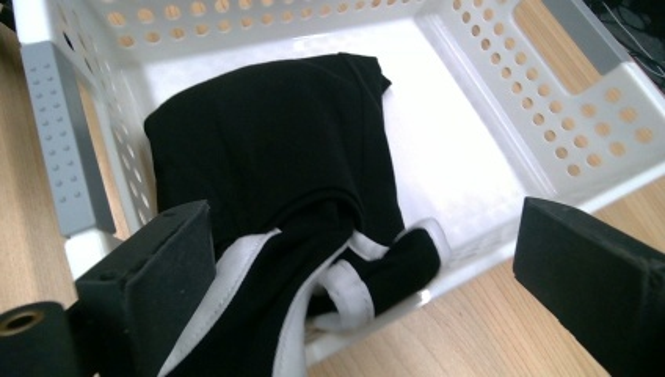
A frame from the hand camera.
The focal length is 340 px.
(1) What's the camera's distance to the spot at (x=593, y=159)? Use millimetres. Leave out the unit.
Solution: 232
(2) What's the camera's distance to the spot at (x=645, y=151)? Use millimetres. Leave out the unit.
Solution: 206
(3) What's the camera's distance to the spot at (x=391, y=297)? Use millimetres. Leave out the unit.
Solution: 110
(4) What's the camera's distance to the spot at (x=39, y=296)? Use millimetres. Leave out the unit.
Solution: 169
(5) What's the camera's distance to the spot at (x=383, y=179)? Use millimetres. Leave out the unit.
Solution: 204
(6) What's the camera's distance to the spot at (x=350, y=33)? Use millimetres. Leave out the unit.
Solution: 282
